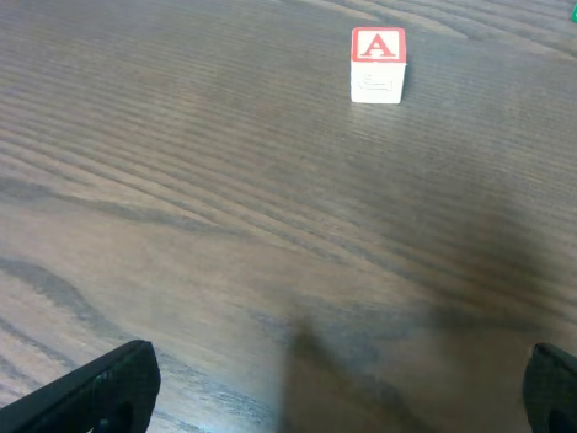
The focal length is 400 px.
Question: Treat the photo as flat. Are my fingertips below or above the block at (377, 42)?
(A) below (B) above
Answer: (A) below

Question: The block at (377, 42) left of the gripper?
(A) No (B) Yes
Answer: (A) No

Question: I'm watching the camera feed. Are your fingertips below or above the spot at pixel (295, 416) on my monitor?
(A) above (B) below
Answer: (A) above

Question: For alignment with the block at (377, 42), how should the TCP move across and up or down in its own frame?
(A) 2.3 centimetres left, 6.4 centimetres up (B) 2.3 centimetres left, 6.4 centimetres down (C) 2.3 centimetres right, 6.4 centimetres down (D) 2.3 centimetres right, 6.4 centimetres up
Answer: (D) 2.3 centimetres right, 6.4 centimetres up

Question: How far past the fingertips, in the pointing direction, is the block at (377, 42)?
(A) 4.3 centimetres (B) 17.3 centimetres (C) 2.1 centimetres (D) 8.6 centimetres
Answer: (B) 17.3 centimetres

